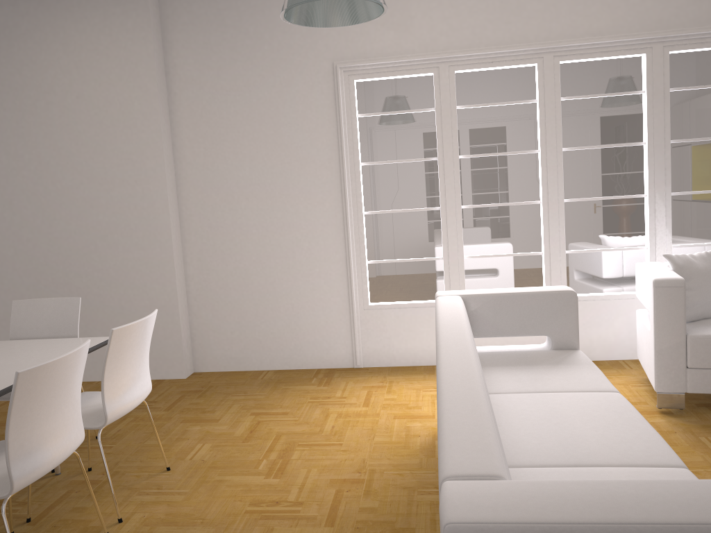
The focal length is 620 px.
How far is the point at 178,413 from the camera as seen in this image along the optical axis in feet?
14.3

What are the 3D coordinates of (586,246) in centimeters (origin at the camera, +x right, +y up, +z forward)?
(184, 6, 492)

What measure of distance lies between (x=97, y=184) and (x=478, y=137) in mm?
3156

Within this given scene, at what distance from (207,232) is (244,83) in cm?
128

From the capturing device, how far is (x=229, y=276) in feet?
17.3

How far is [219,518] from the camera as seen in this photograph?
2.90 meters

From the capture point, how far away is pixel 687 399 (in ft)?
13.1

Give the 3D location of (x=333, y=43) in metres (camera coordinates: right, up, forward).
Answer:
(-0.18, 1.69, 4.94)

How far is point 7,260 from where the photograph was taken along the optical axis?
5307 mm

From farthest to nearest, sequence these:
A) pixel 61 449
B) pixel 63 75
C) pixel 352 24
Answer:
pixel 63 75
pixel 352 24
pixel 61 449

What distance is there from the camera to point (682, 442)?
337 cm

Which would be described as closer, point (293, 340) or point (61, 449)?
point (61, 449)

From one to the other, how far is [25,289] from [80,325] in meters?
0.58

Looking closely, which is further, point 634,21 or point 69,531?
point 634,21

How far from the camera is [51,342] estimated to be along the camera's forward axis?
11.9 feet

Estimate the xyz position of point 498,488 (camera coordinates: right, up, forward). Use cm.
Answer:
(30, -49, 128)

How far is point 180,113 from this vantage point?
5160 millimetres

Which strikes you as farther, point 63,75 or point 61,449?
point 63,75

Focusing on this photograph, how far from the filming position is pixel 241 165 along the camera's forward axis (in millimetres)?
5142

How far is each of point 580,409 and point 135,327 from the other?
2.08 m

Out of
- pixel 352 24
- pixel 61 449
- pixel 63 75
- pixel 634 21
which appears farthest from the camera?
pixel 63 75

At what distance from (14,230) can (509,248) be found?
164 inches

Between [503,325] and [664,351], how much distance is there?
1070 mm
